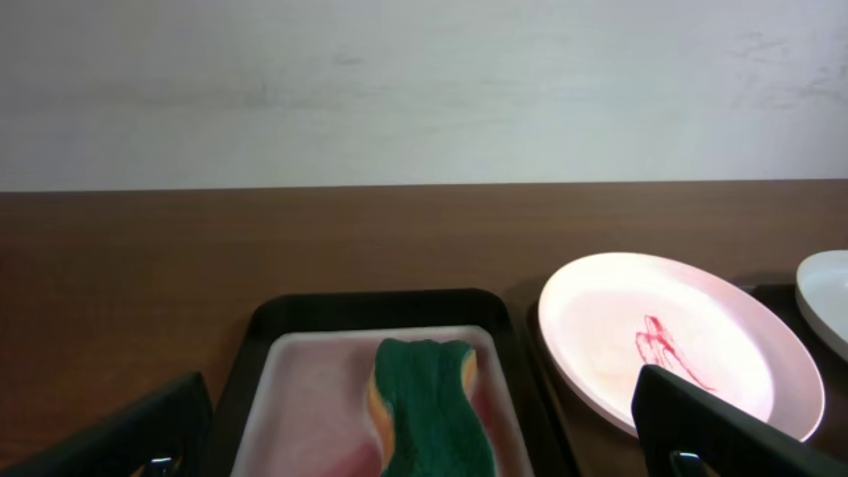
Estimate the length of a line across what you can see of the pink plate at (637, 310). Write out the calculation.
True span: about 18.6 cm
Edges: (545, 341), (806, 349)
Span in the image = sqrt((806 - 545)^2 + (349 - 341)^2) = 261 px
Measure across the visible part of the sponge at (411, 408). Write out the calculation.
True span: about 6.5 cm
Edges: (369, 408), (472, 408)
Span in the image = 472 - 369 = 103 px
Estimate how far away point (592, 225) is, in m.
0.530
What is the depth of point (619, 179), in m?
0.659
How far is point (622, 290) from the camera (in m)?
0.377
